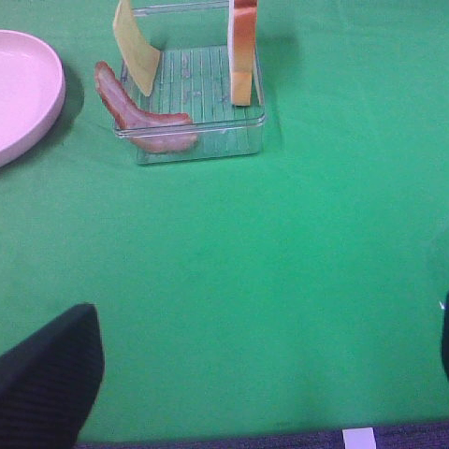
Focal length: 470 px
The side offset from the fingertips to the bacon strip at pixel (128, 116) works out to 11.4 cm left.
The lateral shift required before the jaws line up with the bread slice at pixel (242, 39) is 1.2 cm left.
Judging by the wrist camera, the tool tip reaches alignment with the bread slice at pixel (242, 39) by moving up.
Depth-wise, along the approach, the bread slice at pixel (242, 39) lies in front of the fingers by 34.4 cm.
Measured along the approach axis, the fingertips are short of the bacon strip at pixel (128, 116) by 32.1 cm.
